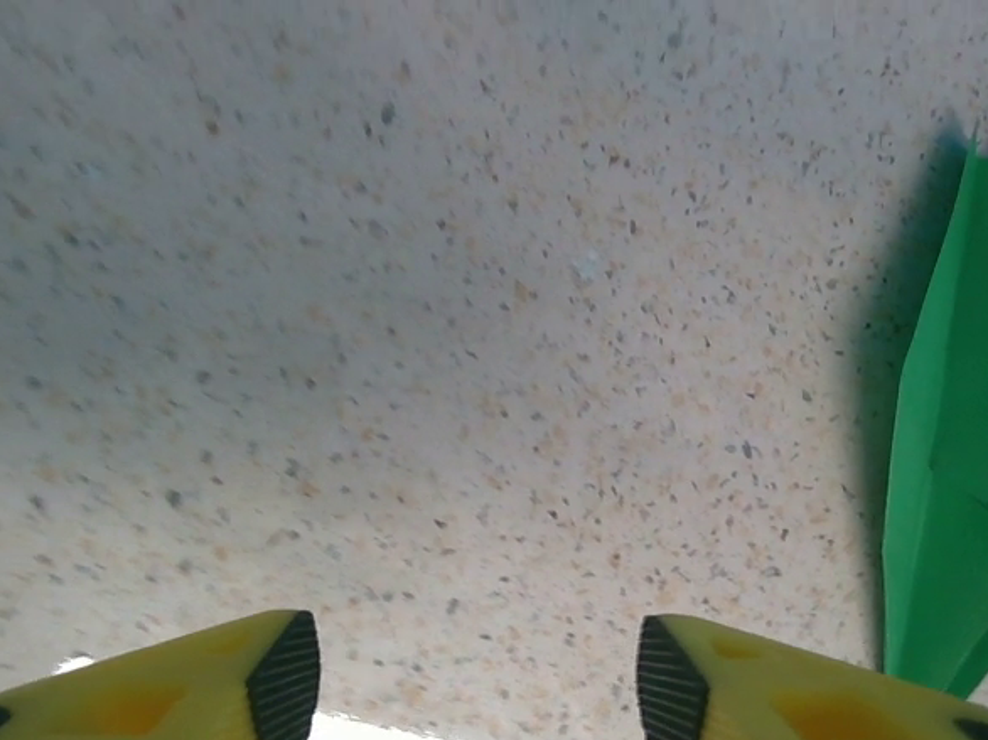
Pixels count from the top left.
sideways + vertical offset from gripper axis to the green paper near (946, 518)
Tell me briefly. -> Shift 0.147 metres to the right and 0.052 metres down.
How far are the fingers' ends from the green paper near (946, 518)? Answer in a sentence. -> The straight-line distance between the gripper tips and the green paper near (946, 518) is 0.185 metres.
